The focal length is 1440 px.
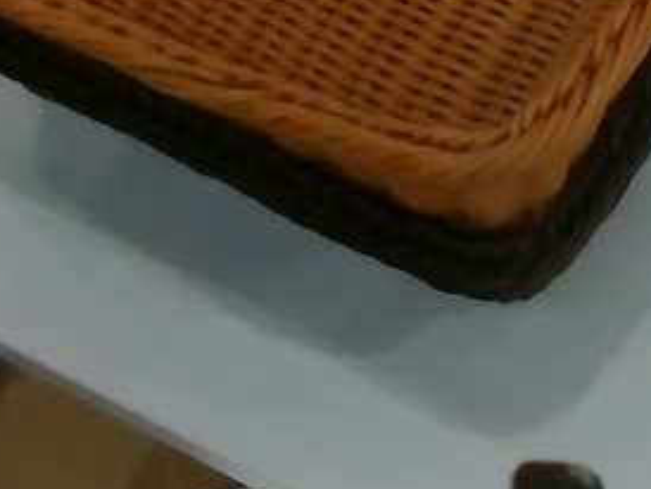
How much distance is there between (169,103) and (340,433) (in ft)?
0.434

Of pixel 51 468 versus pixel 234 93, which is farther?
pixel 51 468

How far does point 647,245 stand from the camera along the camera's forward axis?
0.537m

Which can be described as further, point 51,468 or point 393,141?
point 51,468

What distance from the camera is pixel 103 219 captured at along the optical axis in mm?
569

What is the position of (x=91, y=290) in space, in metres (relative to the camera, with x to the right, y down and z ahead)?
(-0.088, 0.017, 0.553)

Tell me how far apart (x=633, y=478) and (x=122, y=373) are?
7.32 inches

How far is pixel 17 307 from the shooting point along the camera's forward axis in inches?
21.77

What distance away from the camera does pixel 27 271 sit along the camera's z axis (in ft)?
1.839

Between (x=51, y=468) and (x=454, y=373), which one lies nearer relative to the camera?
(x=454, y=373)

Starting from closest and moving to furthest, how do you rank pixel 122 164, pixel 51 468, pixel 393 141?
pixel 393 141 < pixel 122 164 < pixel 51 468

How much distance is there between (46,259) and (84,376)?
2.10 inches

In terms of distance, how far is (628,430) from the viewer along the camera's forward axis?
50.2cm

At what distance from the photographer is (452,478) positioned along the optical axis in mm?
500

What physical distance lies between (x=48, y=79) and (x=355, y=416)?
0.520ft

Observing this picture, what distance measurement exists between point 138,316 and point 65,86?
0.097 meters

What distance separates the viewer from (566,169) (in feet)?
1.428

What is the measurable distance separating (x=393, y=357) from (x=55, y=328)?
0.415 feet

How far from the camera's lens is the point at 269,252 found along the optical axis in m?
0.553

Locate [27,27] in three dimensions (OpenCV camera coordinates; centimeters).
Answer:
(-9.4, -6.9, 46.3)

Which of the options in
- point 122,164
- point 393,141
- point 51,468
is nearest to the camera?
point 393,141

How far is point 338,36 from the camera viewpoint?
556mm

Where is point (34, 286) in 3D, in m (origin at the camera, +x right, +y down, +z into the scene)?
(-0.110, 0.015, 0.557)
